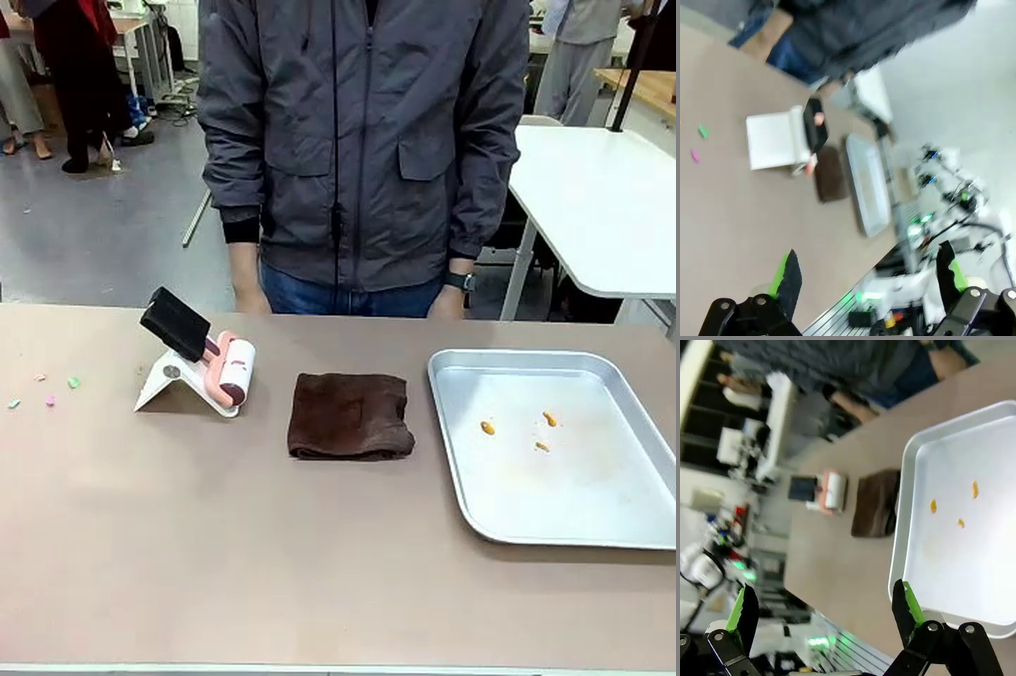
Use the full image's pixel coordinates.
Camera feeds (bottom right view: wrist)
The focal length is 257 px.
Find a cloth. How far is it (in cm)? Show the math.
Pixel: (874, 513)
Edge pixels: (872, 537), (879, 471)
Size in pixels = sqrt((879 - 872)^2 + (537 - 471)^2) = 66 px
Actual size ≈ 16.4 cm
Distance = focal length * actual size / size in pixels = 257 * 16.4 / 66 = 63.9 cm
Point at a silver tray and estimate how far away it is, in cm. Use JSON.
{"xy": [968, 572], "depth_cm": 35.8}
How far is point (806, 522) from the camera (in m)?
1.04
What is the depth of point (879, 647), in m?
0.51
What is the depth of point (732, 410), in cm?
574.3
